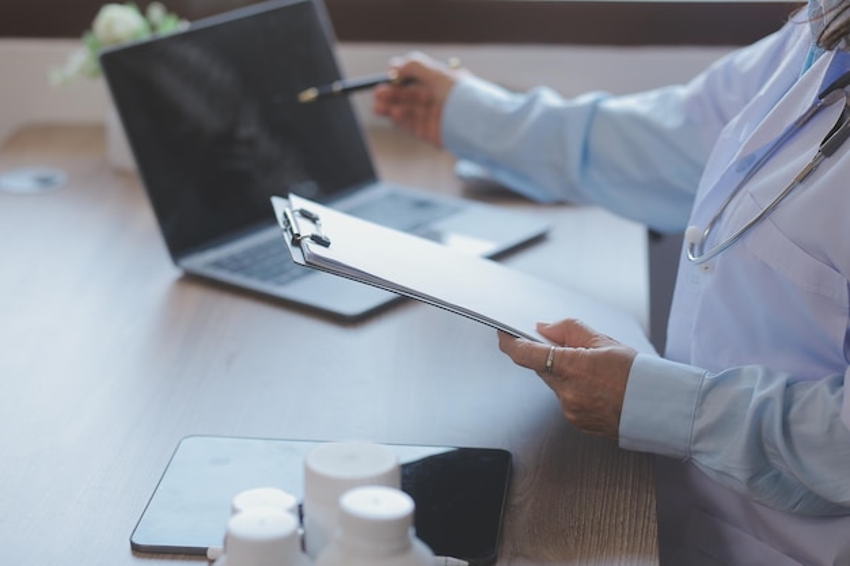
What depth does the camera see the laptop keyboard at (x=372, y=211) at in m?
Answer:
Around 1.86 metres.
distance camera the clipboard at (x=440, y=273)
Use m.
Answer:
Estimated at 1.50 metres.
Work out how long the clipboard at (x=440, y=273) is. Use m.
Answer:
Roughly 0.32 metres.
